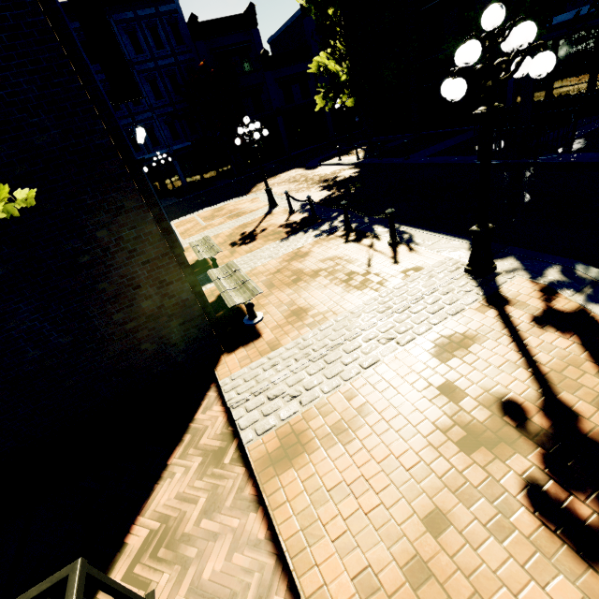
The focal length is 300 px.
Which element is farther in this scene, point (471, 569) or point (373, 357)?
point (373, 357)

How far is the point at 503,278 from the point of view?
514cm

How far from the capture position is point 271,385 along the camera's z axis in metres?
4.50

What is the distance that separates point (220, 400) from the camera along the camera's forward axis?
4.73m

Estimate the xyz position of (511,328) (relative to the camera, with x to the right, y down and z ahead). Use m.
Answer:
(2.98, 0.41, 4.21)

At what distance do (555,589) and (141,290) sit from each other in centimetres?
530

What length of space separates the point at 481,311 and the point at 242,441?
3998 millimetres

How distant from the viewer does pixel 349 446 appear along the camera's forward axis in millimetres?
3412

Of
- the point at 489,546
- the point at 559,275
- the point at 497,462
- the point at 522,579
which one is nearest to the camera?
the point at 522,579

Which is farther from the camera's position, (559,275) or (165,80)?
(165,80)

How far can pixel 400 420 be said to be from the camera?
138 inches

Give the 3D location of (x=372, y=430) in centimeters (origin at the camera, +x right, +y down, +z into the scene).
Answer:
(85, 154, 350)

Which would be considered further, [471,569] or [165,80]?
[165,80]

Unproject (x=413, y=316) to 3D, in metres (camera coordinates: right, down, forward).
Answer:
(1.87, 0.29, 4.94)

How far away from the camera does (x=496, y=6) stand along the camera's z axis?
356 cm

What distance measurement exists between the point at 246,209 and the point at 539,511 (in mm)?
14864

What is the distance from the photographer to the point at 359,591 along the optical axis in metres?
2.40

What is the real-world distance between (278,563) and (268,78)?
3271 cm

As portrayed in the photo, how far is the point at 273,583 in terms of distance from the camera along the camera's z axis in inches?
105

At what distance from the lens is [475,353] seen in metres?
4.02

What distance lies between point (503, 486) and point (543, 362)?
172 cm

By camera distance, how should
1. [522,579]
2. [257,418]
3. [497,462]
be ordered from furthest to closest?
1. [257,418]
2. [497,462]
3. [522,579]

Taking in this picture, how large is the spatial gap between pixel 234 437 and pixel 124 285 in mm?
2680
